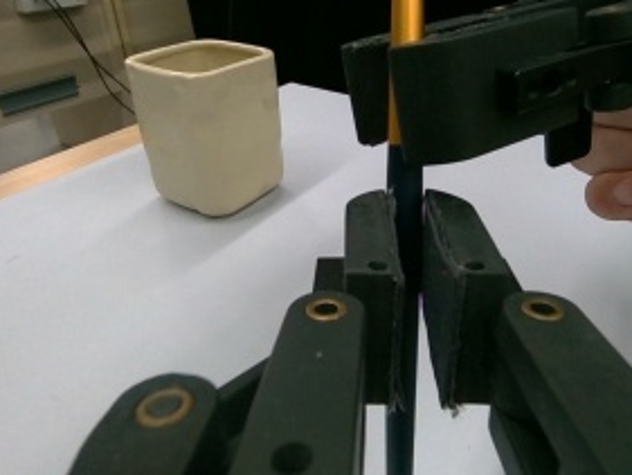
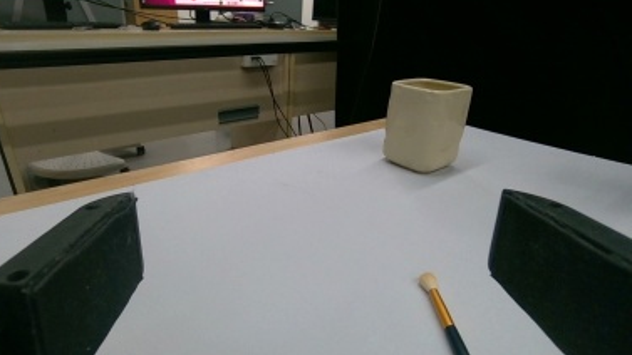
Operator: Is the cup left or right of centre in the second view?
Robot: right
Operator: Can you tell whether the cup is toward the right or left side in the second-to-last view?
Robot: left
